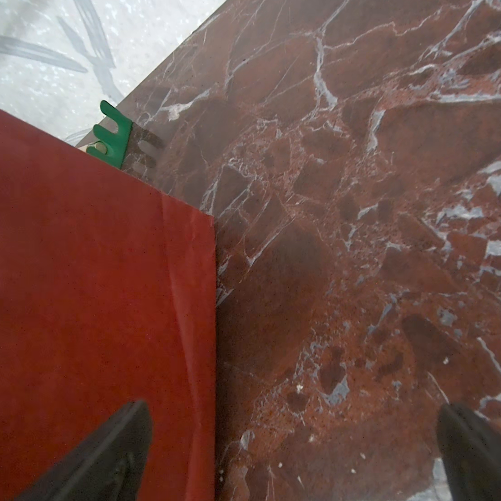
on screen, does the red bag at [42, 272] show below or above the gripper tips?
Above.

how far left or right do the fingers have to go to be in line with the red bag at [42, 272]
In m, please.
Left by 0.112 metres.

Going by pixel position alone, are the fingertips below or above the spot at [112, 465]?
Above.

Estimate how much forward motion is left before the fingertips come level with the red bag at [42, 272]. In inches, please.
2.0 inches.

